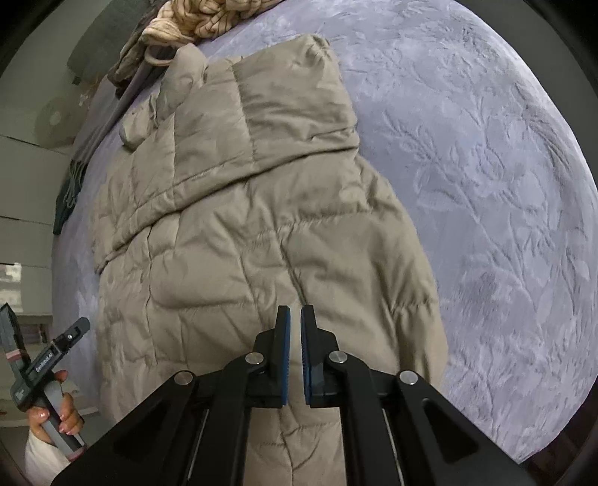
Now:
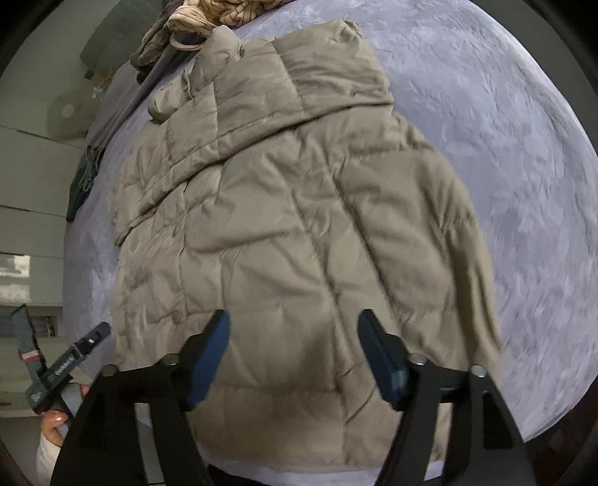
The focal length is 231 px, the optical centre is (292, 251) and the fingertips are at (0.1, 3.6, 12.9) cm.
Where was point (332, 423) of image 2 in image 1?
[281, 468]
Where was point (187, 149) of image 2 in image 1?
[147, 193]
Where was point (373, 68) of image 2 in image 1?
[337, 101]
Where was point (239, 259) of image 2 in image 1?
[194, 320]
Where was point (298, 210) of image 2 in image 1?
[245, 278]
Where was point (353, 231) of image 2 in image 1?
[298, 307]
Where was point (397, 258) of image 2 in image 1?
[341, 339]
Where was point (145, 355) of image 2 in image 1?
[126, 387]
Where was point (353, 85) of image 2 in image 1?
[311, 126]
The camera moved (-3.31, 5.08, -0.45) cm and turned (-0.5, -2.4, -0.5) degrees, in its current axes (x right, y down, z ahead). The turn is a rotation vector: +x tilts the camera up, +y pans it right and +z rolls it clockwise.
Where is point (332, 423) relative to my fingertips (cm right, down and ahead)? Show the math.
In image 1: (281, 468)
Lens distortion: too large to triangulate
Depth by eye ~ 12.7 cm
Right of the camera ~ 2.8 cm
Down from the camera ~ 12.1 cm
Offset = (right, down, depth) - fingertips = (2.8, 12.1, 12.7) - (0.1, 3.6, 12.9) = (2.7, 8.5, -0.2) cm
Between the fingers? no
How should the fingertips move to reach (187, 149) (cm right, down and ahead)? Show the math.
In image 1: (147, 193)
Lens distortion: too large to triangulate
Depth by eye ~ 23.7 cm
Right of the camera ~ -12.8 cm
Down from the camera ~ -12.3 cm
Offset = (right, down, depth) - fingertips = (-12.8, -12.3, 23.7) - (0.1, 3.6, 12.9) = (-12.9, -15.9, 10.8) cm
Between the fingers? no
